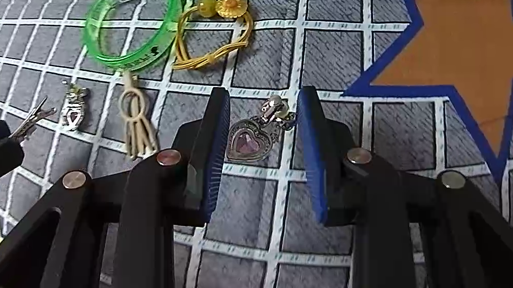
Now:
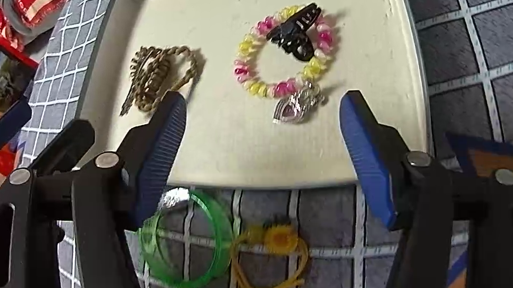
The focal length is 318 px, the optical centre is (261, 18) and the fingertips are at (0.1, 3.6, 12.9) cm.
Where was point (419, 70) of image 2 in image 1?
out of view
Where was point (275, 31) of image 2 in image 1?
out of view
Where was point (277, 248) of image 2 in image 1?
[225, 16]
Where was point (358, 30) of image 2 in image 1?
out of view
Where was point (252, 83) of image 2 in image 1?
out of view
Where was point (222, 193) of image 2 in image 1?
out of view
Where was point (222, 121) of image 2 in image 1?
out of view
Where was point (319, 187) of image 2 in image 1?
out of view
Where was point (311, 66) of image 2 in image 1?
out of view
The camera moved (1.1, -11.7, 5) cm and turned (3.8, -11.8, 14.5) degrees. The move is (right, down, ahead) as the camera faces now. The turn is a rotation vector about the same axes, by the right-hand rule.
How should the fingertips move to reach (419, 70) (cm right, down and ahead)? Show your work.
Same point in image 1: out of view, so can't triangulate
Estimated depth ≈ 13.8 cm
Right of the camera ≈ 7.6 cm
Down from the camera ≈ 2.5 cm
Offset = (right, down, depth) - fingertips = (7.6, 2.5, 13.8) - (0.1, 3.6, 12.9) = (7.5, -1.1, 0.9) cm
Between the fingers? no
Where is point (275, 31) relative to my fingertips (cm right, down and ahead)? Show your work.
Same point in image 1: out of view, so can't triangulate
Estimated depth ≈ 21.6 cm
Right of the camera = (x - centre x) × depth / focal length = (275 - 261) × 21.6 / 318 = 1.0 cm
Down from the camera = (y - centre y) × depth / focal length = (31 - 18) × 21.6 / 318 = 0.9 cm
Offset = (right, down, depth) - fingertips = (1.0, 0.9, 21.6) - (0.1, 3.6, 12.9) = (0.9, -2.7, 8.7) cm
Between the fingers? no
